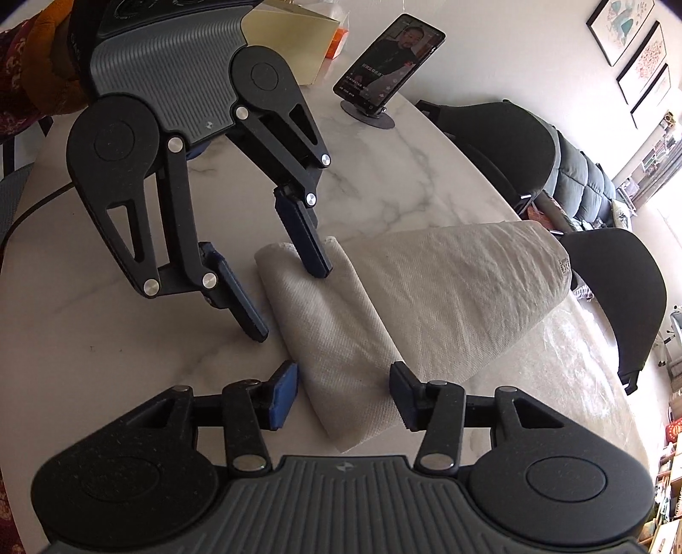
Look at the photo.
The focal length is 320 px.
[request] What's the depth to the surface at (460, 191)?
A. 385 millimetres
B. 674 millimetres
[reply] A.
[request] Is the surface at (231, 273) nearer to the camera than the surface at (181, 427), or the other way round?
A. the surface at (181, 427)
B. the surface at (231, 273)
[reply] A.
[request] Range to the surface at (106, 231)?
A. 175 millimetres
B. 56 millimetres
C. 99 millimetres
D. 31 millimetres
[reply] C.
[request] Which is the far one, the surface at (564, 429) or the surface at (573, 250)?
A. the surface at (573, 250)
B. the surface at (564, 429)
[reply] A.
